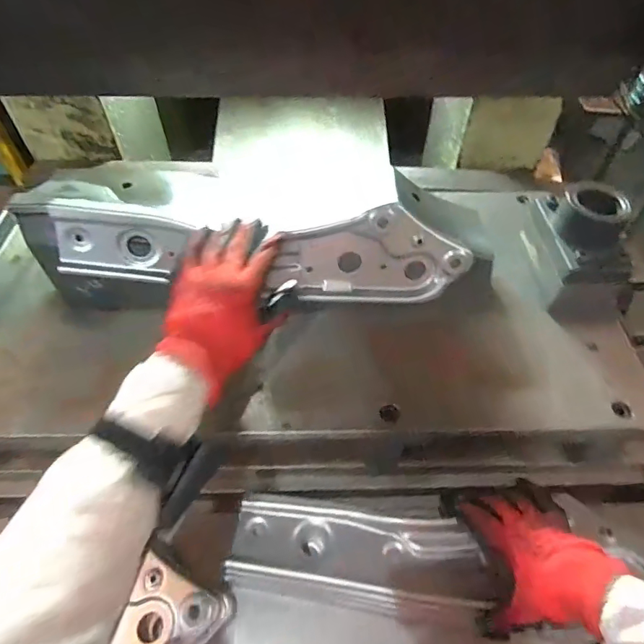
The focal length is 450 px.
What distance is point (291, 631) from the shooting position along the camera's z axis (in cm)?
47.1

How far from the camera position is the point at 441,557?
1.558 feet

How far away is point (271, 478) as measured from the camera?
566 mm

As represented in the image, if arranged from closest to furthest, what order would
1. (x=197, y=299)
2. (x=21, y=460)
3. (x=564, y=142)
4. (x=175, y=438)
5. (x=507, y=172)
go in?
(x=175, y=438), (x=197, y=299), (x=21, y=460), (x=507, y=172), (x=564, y=142)

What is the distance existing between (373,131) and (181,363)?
40.03 inches

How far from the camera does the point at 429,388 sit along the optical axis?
1.696ft

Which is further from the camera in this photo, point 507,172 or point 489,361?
point 507,172

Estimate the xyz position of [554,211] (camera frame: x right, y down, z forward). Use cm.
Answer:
(28.6, -13.7, 54.6)

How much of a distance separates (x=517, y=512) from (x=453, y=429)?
9.8cm

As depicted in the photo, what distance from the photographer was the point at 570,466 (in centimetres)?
52.7

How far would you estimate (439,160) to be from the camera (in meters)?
1.027

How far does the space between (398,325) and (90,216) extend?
0.345 metres

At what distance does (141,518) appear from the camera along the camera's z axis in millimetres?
316

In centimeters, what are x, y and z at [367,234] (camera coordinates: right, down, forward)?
(4.8, -9.4, 47.4)

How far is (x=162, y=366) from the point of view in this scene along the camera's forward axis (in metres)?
0.342

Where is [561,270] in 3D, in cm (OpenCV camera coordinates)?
(27.7, -6.1, 51.7)

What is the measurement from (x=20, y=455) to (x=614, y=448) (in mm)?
674

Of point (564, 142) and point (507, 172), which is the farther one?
point (564, 142)

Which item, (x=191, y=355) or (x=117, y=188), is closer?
(x=191, y=355)

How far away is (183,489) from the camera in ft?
1.234

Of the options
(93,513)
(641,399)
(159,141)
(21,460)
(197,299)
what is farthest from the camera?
(159,141)

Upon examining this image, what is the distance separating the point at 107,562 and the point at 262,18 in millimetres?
377

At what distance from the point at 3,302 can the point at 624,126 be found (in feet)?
7.401
